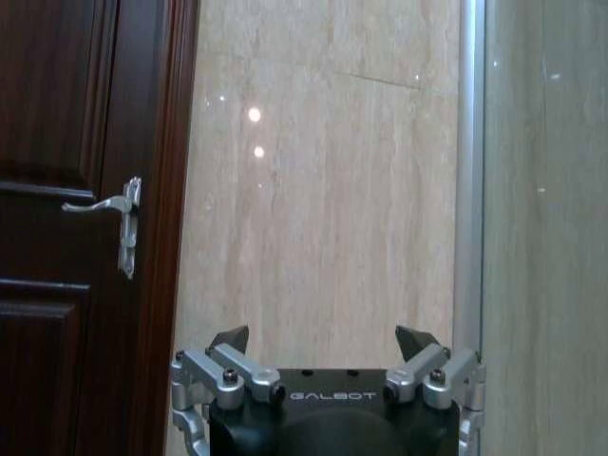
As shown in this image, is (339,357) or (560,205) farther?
(560,205)

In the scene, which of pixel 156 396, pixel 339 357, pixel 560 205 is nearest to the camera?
pixel 156 396

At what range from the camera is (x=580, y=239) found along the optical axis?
0.617 m

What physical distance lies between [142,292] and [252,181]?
225 mm

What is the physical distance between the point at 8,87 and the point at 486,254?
93.2 centimetres

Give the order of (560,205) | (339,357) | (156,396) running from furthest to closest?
1. (560,205)
2. (339,357)
3. (156,396)

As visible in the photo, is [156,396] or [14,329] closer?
[156,396]

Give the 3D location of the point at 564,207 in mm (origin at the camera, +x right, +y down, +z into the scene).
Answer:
(524, -40, 616)

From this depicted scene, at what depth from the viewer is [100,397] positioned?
56.8 centimetres

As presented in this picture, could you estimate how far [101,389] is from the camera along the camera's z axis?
0.569 m

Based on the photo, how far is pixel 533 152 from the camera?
0.598m

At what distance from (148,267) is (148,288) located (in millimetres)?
25

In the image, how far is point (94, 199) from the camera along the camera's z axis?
0.586 meters

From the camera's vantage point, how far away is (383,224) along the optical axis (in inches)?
22.30

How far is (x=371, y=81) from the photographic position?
1.906 ft

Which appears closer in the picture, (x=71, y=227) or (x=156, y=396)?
(x=156, y=396)

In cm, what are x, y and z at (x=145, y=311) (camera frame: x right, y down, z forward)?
(-25.7, 9.2, 48.5)

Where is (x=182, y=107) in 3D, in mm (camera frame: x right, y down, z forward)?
(-208, -158, 509)

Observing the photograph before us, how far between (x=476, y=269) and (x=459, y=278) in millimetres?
33

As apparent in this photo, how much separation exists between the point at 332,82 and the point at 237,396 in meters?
0.523

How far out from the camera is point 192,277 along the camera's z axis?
51.3cm

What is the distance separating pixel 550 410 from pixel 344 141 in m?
0.553

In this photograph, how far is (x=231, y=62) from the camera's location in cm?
54.5
